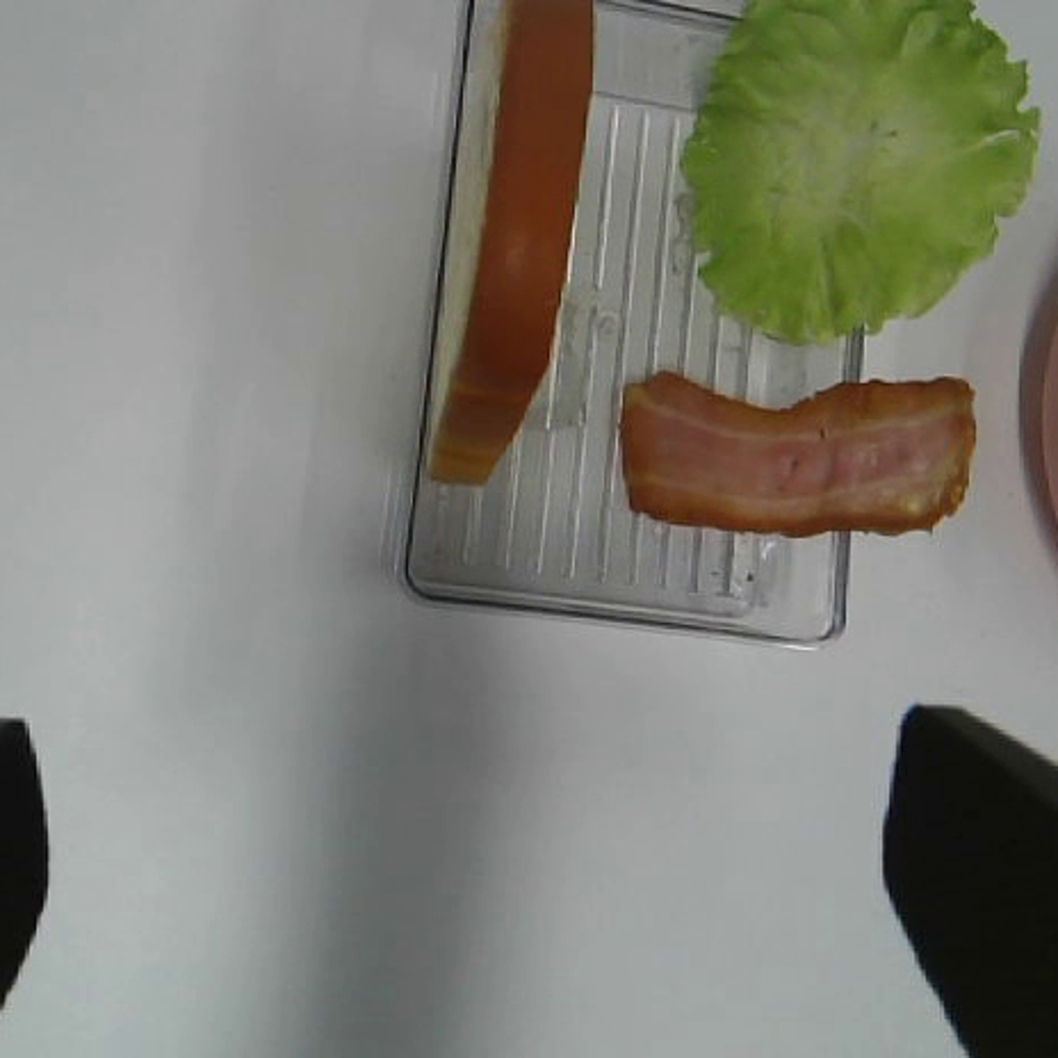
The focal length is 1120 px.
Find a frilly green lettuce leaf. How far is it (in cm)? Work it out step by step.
Location: (863, 147)
Endpoints: (682, 171), (1031, 171)
Apparent size = 1031 − 682 = 349 px
True size ≈ 11.4 cm
Distance = focal length × true size ÷ apparent size = 1120 × 11.4 ÷ 349 = 36.6 cm
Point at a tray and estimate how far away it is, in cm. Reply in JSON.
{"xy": [548, 536], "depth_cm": 36.9}
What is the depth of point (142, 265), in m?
0.35
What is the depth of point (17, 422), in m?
0.34
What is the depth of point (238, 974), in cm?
33.6
